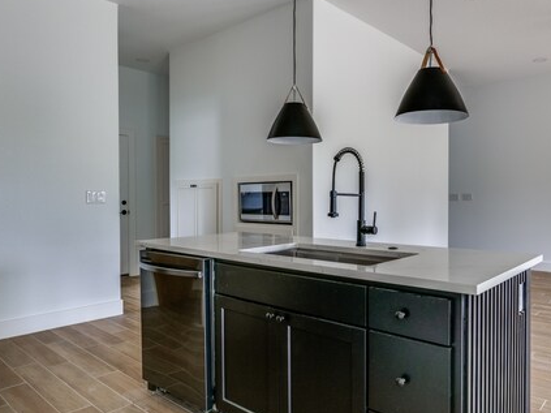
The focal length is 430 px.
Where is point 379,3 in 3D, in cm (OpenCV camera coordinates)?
(95, -183, 376)

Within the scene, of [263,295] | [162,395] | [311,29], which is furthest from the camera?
[311,29]

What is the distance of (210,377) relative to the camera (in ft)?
7.07

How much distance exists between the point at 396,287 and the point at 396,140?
3.53 m

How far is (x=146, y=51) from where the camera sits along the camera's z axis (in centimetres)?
529

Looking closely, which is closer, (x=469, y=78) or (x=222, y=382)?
(x=222, y=382)

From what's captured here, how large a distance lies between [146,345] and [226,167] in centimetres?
232

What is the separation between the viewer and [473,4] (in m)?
3.70

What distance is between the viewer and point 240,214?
14.2 feet

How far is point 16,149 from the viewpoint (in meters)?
3.60

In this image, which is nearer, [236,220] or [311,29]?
[311,29]

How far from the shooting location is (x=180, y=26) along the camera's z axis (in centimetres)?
446

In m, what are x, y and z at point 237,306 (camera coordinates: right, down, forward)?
(-0.17, 0.47, 2.00)

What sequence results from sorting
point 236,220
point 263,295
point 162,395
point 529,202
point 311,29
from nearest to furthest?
point 263,295 < point 162,395 < point 311,29 < point 236,220 < point 529,202

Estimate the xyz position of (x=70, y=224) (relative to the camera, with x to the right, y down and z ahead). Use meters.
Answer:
(-1.75, 0.16, 3.88)

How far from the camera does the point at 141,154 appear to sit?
6.04 metres

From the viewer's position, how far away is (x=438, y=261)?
168 cm

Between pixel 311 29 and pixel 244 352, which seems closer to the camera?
pixel 244 352

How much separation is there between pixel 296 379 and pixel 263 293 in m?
0.38

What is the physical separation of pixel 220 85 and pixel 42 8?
5.28 feet

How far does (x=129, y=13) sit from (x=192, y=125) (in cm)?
123

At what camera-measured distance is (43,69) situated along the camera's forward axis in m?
3.72

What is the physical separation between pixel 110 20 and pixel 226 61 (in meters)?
1.10
